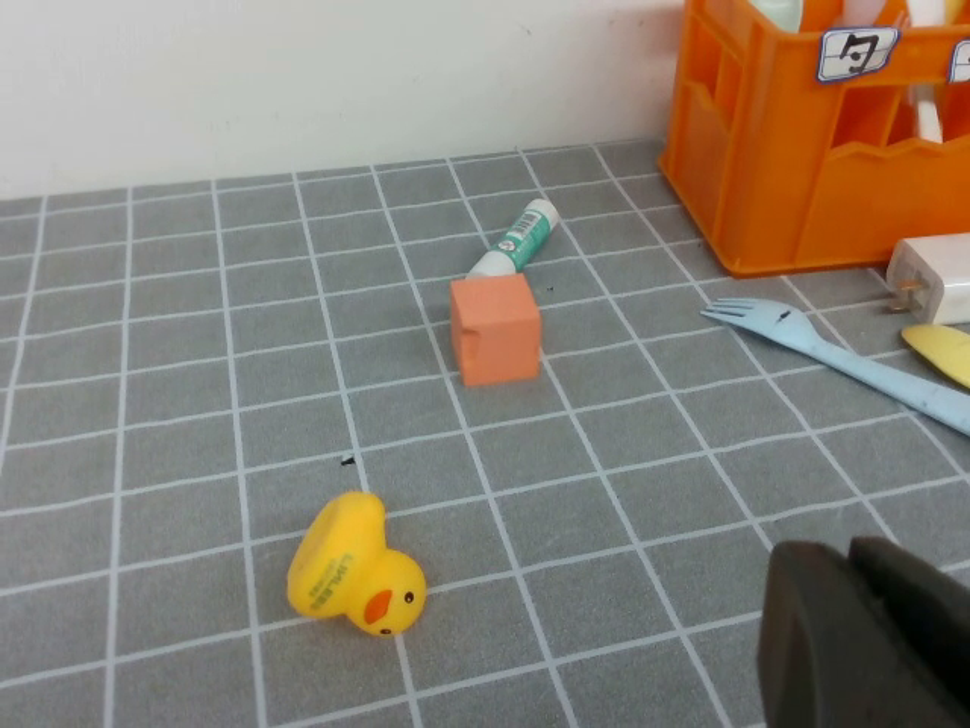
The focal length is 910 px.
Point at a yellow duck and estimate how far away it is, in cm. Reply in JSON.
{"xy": [344, 572], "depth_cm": 30.8}
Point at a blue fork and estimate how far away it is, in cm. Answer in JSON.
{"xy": [779, 322], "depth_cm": 45.3}
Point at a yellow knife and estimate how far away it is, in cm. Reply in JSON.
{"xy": [944, 345], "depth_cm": 44.2}
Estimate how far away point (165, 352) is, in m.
0.456
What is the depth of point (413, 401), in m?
0.428
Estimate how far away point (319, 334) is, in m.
0.466
